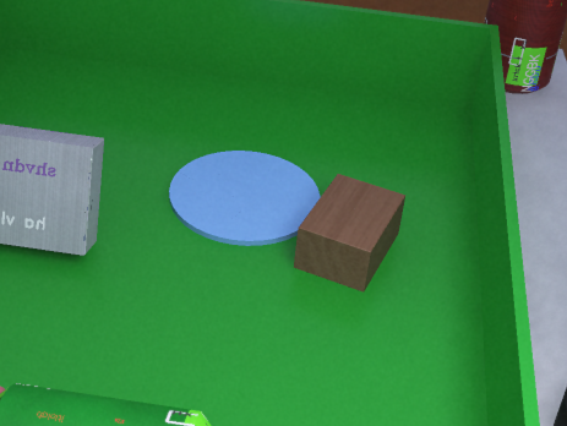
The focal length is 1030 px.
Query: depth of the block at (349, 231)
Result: Roughly 63.2 cm.
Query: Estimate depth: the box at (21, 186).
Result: Roughly 62.0 cm.
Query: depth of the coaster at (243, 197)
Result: Roughly 69.9 cm.
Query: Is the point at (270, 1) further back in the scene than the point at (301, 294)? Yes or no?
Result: Yes.
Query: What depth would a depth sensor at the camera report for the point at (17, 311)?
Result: Roughly 60.0 cm.
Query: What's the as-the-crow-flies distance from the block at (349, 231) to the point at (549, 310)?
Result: Roughly 13.4 cm.
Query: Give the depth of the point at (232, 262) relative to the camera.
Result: Roughly 65.1 cm.
